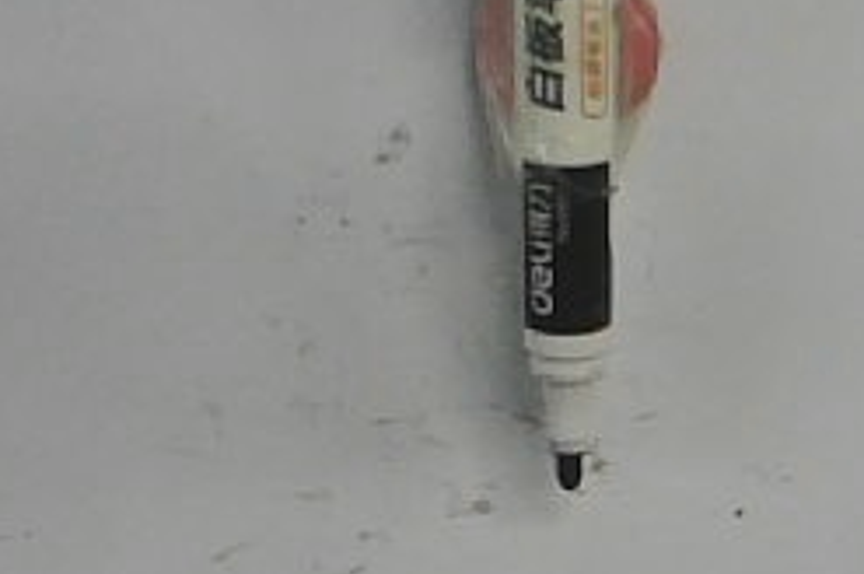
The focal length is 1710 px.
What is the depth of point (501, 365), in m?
0.304
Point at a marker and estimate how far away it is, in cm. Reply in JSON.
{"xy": [564, 22], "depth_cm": 25.7}
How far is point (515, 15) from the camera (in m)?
0.260
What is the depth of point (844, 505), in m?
0.313
